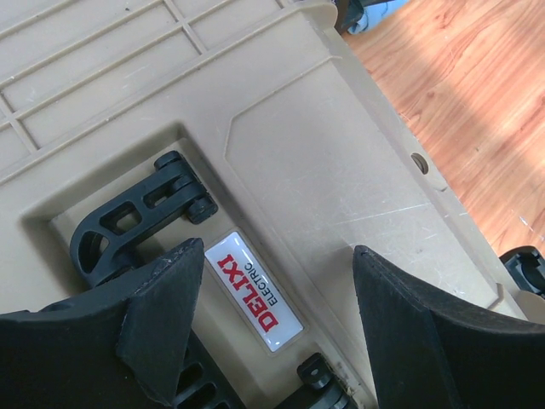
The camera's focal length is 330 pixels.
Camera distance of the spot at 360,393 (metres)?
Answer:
About 0.150 metres
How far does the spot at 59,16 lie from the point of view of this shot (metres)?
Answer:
About 0.140 metres
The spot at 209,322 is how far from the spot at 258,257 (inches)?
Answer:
About 1.4 inches
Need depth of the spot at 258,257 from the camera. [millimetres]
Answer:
About 157 millimetres
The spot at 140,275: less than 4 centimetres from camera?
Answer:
No
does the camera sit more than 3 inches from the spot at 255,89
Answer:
Yes
